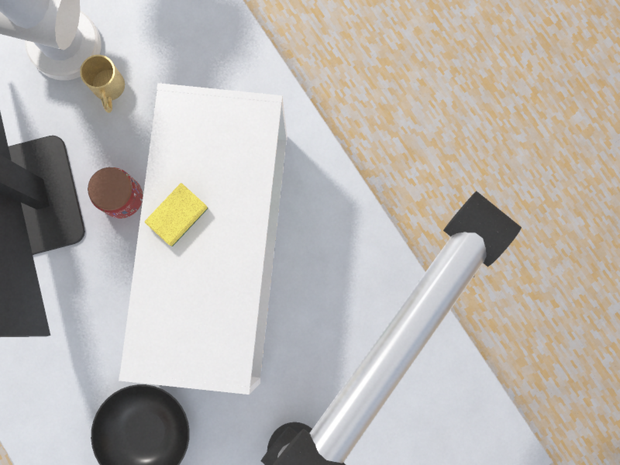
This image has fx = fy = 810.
Is the bowl near x=140, y=428 set back farther from the camera than the sponge near x=176, y=215? Return a boolean.
Answer:
True
Guess how far the mug near x=100, y=75 is from the lens. Report lengths in m.
Answer:
The camera's distance to the mug near x=100, y=75 comes out to 1.60 meters.
Which one is more distant from the lens: the jar near x=115, y=192 or the spot at x=525, y=30?
Answer:
Depth comparison of the jar near x=115, y=192 and the spot at x=525, y=30: the farther is the spot at x=525, y=30.
Next, the distance between the jar near x=115, y=192 and the bowl near x=140, y=428. Report lengths in m.
Answer:
The jar near x=115, y=192 and the bowl near x=140, y=428 sit about 0.44 meters from each other.
what is distance of the spot at x=27, y=272 to the camera
Report lengths in m.
Answer:
The distance between the lens and the spot at x=27, y=272 is 1.41 meters.
